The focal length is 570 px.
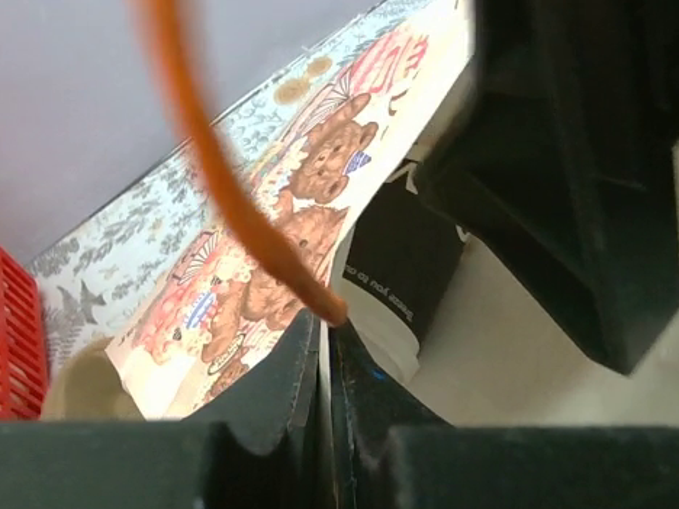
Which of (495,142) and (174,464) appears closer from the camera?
(174,464)

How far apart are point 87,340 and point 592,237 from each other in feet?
1.57

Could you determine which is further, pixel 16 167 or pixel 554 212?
pixel 16 167

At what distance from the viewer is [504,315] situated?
0.29m

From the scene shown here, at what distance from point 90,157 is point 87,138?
0.02 metres

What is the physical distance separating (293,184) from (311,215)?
2.9 cm

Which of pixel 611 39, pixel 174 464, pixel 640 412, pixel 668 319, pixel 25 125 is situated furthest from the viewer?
pixel 25 125

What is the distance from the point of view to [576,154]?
76mm

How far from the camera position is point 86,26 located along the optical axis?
508 millimetres

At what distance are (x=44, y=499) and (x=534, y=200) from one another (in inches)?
4.23

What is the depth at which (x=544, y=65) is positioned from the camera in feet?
0.23

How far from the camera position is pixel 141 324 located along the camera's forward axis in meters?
0.29

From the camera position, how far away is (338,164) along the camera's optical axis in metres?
0.24

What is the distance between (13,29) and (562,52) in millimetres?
540

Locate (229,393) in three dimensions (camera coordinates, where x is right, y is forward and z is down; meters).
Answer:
(-0.017, 0.089, 0.022)

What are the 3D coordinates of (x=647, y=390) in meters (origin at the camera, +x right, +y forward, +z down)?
(0.129, 0.238, 0.057)

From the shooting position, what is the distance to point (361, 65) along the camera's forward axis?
0.909 feet

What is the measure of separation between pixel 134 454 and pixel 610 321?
0.09 meters

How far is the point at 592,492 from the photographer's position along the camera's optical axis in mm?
31

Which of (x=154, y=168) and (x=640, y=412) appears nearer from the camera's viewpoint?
(x=640, y=412)

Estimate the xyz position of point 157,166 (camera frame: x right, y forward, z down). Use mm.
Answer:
(-198, 615, -96)

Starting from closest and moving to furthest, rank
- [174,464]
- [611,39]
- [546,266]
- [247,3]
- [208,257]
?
[174,464] < [611,39] < [546,266] < [208,257] < [247,3]

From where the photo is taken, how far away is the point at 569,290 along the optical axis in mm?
126
